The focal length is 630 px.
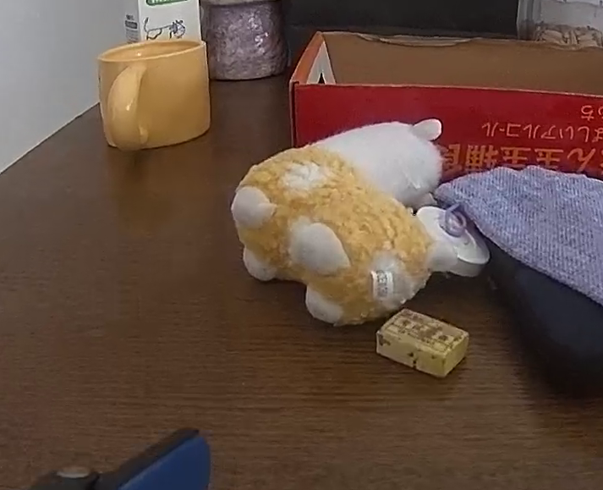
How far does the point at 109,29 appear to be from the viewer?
0.825 metres

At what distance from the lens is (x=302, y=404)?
0.749 feet

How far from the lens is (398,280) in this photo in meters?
0.248

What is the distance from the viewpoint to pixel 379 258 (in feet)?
0.798

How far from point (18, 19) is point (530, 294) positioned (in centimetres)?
86.1

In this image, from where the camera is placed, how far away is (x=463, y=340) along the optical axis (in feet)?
0.785

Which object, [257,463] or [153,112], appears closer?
[257,463]

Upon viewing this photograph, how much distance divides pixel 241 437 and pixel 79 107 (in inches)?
30.80

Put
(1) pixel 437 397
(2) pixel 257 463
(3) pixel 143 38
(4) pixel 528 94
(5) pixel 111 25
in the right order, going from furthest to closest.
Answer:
(5) pixel 111 25
(3) pixel 143 38
(4) pixel 528 94
(1) pixel 437 397
(2) pixel 257 463

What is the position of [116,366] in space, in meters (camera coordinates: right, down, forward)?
(-0.079, 0.049, 0.255)

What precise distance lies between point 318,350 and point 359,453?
60 mm

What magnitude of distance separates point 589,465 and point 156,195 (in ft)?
1.048

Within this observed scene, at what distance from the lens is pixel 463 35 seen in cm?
66.1

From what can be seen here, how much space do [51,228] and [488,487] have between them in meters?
0.307

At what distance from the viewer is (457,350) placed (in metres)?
0.238

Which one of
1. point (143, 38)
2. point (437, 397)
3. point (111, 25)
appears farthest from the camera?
point (111, 25)

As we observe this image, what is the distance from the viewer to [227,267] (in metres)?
0.323

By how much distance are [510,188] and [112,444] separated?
0.728 ft

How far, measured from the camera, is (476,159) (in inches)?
15.10

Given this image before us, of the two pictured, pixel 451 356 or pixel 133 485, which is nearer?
pixel 133 485

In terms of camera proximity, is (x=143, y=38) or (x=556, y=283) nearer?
(x=556, y=283)

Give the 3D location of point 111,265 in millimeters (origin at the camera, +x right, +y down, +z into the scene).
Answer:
(-104, 10, 332)

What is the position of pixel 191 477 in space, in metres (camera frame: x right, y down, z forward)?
(-0.024, 0.047, 0.122)
